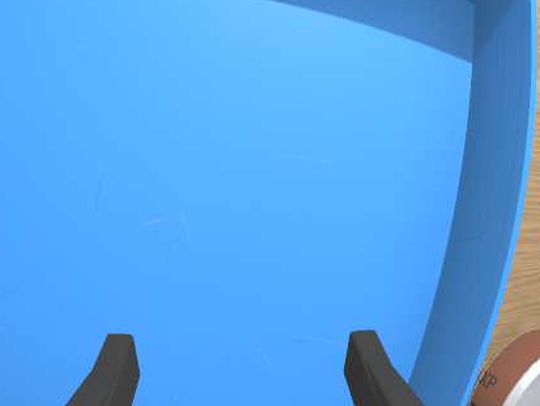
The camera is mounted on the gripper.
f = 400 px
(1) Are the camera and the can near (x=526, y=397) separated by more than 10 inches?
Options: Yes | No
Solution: No
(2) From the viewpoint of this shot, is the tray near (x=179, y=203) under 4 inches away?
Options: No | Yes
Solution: No
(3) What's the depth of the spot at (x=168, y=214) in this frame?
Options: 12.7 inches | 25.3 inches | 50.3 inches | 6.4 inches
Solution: 6.4 inches
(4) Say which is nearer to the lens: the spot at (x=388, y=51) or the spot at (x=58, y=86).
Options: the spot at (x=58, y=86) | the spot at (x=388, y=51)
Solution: the spot at (x=58, y=86)
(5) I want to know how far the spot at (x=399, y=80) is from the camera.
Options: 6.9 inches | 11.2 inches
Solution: 6.9 inches
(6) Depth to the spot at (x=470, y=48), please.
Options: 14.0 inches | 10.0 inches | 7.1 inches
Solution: 7.1 inches
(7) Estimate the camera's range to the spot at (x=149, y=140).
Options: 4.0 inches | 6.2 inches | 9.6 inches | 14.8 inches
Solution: 6.2 inches
